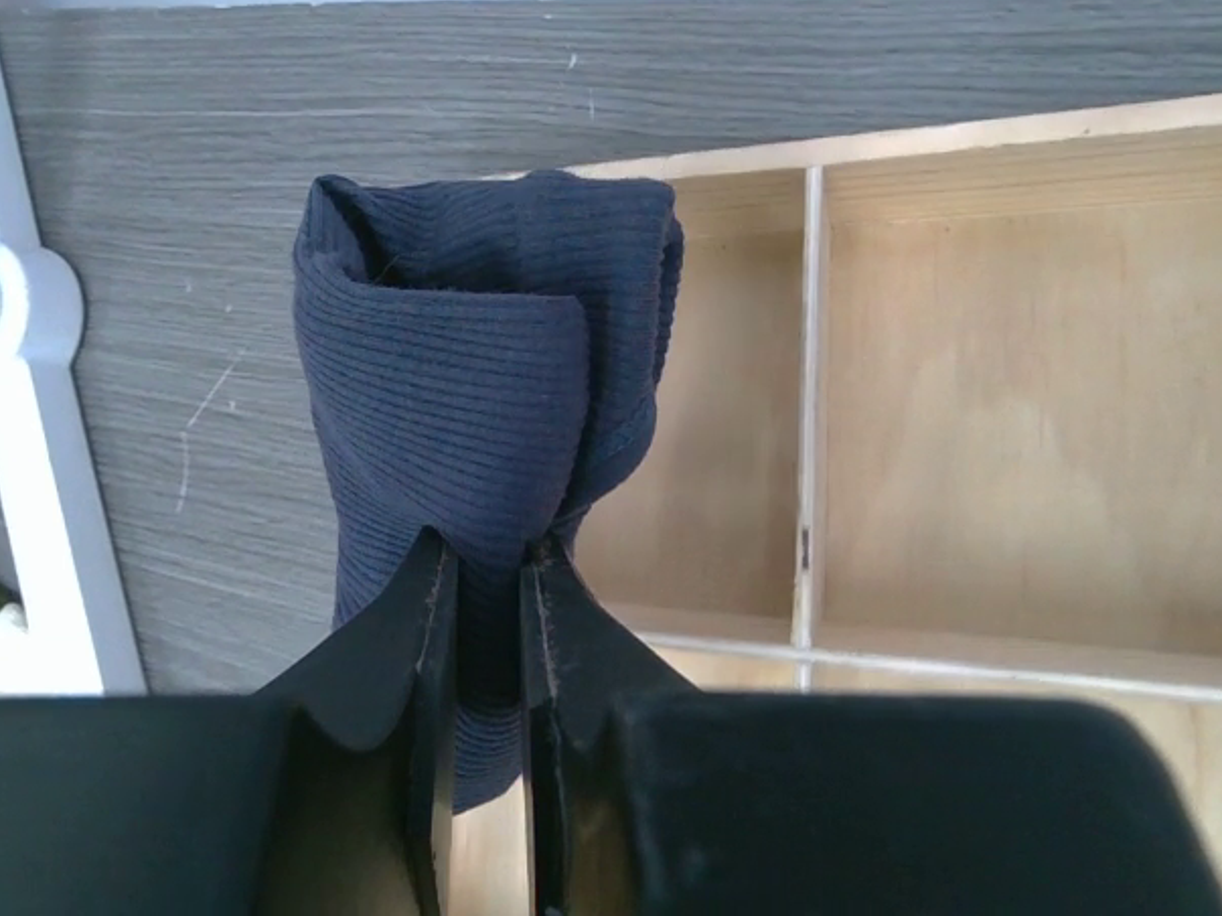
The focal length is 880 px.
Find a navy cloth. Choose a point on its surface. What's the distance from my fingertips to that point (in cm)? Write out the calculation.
Where the fingertips would meet: pixel (486, 547), depth ≈ 14.9 cm
Navy cloth: pixel (493, 408), depth ≈ 11.9 cm
Ahead = object depth − fingertip depth = 11.9 − 14.9 = -3.0 cm
Right of the fingertips ≈ 0.2 cm
Down from the fingertips ≈ -2.2 cm
Total distance = √(ahead² + right² + down²) = √((-3.0)² + 0.2² + (-2.2)²) = 3.7 cm
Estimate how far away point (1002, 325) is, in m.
0.218
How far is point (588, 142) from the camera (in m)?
0.266
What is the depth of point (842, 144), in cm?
19.1
